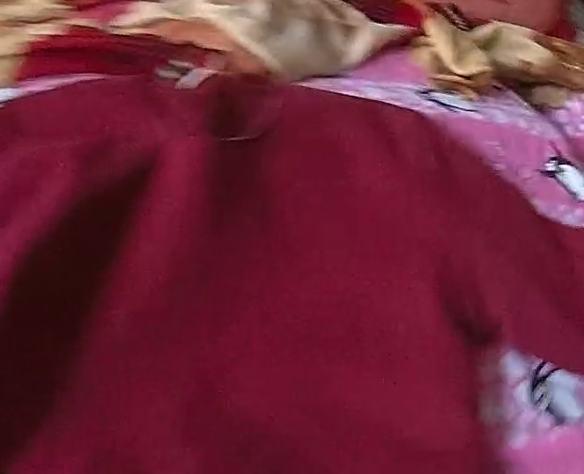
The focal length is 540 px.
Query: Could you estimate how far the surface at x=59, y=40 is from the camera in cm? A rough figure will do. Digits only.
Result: 39
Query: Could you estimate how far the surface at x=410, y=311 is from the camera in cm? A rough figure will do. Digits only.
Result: 28
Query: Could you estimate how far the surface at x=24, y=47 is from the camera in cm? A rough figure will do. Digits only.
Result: 38
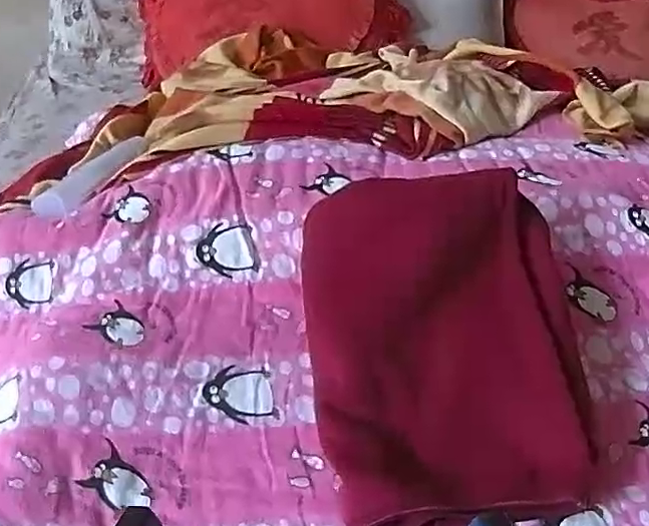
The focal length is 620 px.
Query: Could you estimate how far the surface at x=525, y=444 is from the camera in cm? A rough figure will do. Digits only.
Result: 35
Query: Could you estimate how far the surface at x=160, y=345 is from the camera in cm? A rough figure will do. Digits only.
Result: 45
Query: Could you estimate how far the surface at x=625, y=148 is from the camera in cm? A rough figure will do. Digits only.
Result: 61
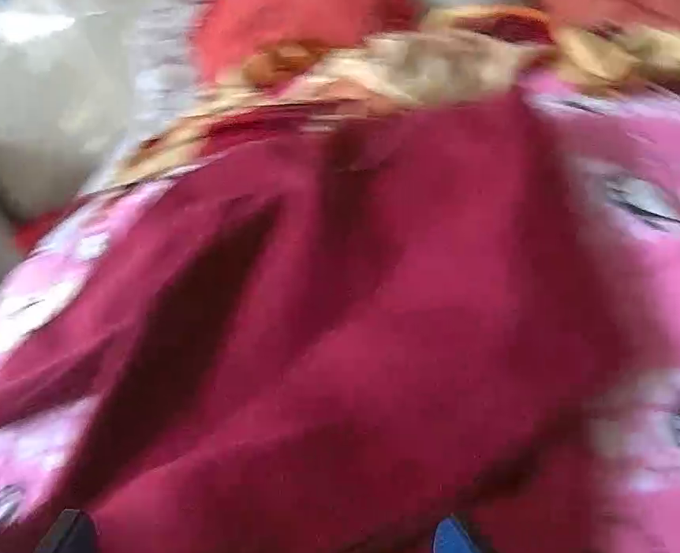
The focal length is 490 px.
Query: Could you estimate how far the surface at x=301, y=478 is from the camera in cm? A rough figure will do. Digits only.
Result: 23
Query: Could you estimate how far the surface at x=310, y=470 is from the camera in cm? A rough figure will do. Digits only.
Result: 23
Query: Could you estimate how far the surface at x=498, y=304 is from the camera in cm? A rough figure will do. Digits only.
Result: 24
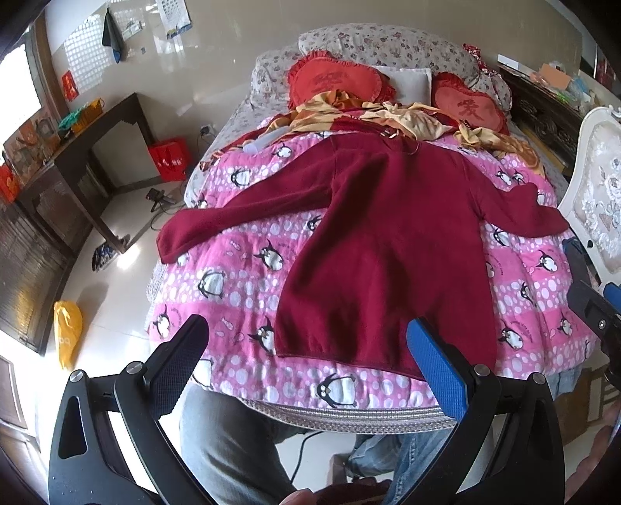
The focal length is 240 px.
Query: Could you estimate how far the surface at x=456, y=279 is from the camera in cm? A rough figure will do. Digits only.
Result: 33
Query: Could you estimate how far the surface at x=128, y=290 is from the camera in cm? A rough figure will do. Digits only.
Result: 105
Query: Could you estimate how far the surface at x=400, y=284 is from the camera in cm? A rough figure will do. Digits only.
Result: 33
